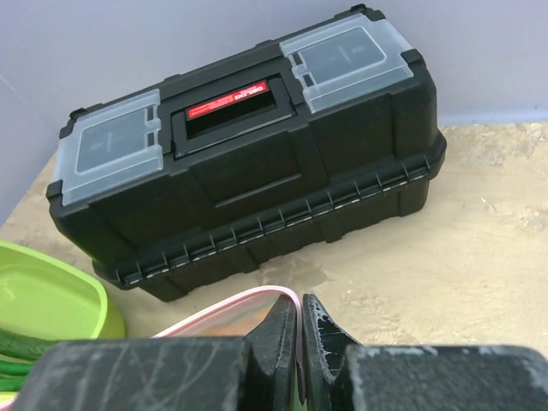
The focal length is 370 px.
Prompt: Relative to the surface at x=482, y=122, how far back does the surface at x=80, y=46 sit in cm? Tell me briefly.
Response: About 8.7 cm further away.

Prompt: I want to know how far the surface at x=211, y=263 is from the camera. Measure in cm. Tell me briefly.
Response: The surface at x=211, y=263 sits about 45.7 cm away.

Prompt: depth from camera for the surface at x=339, y=111
Measure in cm. Tell me briefly.
Response: It's 34.2 cm away.

Prompt: Say the depth of the surface at x=235, y=120. Measure in cm. Tell me briefly.
Response: It's roughly 40.1 cm from the lens.

Prompt: the depth at the surface at x=265, y=174 in cm? Tell me briefly.
Response: Depth: 37.3 cm.

